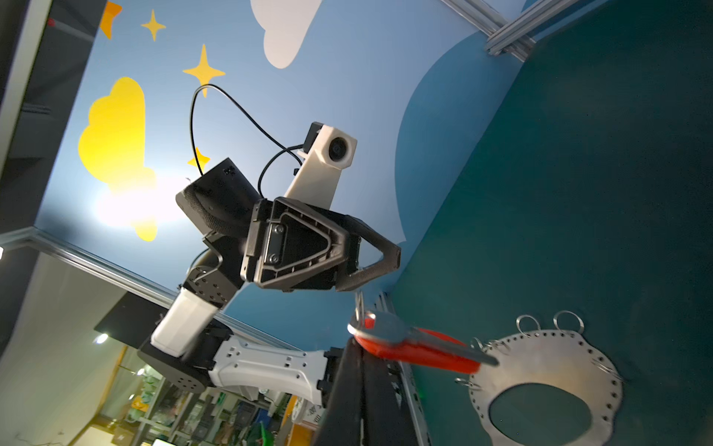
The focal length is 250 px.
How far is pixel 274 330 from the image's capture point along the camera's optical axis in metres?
0.772

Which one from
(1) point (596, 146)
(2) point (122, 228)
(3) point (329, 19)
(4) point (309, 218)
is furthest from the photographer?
(2) point (122, 228)

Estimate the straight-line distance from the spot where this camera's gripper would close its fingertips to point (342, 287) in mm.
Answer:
112

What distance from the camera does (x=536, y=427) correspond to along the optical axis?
9.92 inches

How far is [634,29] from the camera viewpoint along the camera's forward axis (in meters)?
0.364

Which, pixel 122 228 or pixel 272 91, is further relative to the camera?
pixel 122 228

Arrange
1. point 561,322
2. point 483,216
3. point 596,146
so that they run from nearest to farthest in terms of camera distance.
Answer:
point 561,322 → point 596,146 → point 483,216

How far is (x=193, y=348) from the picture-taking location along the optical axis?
39.1 cm

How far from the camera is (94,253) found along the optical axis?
2.288ft

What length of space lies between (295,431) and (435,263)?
589 millimetres

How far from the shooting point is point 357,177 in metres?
0.694

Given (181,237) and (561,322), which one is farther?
(181,237)

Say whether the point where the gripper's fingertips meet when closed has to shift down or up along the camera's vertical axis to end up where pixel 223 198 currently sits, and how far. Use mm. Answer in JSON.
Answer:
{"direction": "up", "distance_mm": 55}

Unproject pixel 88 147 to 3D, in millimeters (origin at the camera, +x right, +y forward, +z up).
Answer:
(-700, 645, 134)

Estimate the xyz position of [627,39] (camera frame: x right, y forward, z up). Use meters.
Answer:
(0.395, 0.366, 0.225)

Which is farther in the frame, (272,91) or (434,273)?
(272,91)

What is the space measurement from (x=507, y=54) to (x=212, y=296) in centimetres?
80.4

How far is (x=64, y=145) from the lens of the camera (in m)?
0.642

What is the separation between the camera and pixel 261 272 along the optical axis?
0.178 m

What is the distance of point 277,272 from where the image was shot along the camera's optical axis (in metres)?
0.173

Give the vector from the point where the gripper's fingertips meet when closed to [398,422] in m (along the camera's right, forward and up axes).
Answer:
(0.010, -0.035, 0.002)

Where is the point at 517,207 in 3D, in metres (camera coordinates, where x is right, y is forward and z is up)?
(0.261, 0.413, -0.007)

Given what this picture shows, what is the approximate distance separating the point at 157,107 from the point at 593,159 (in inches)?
35.26

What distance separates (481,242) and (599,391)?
25.0 cm

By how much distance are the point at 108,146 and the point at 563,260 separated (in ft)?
3.224

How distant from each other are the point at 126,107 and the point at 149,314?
576 mm

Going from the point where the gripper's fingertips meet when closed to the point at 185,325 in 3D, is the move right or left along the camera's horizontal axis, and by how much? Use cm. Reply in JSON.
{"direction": "left", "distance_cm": 23.8}
